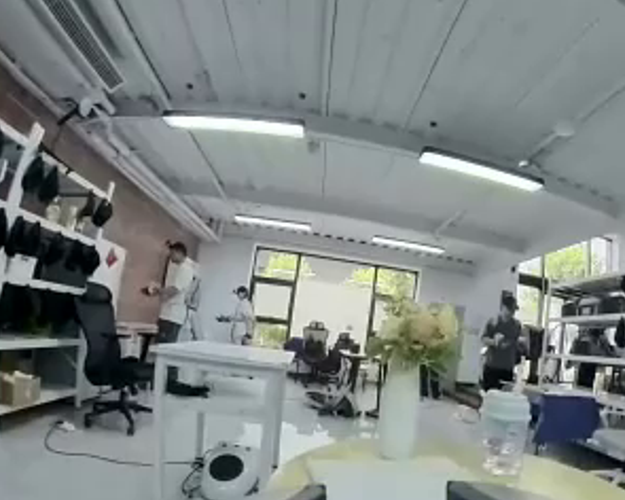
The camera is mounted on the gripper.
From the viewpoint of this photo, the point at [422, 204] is 440.3 centimeters away.
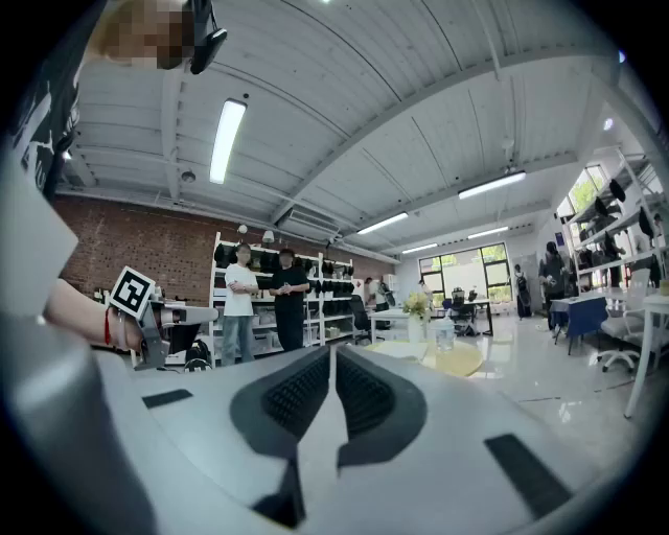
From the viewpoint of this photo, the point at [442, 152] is 170.5 centimeters away.
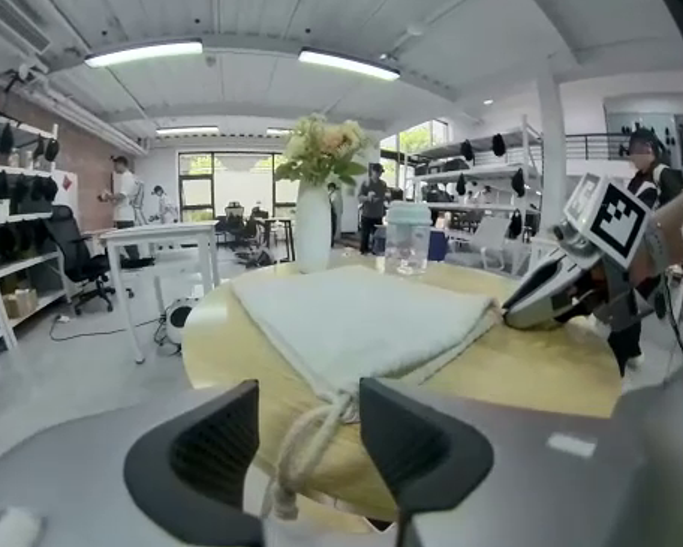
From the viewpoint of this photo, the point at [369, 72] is 212.7 centimeters away.
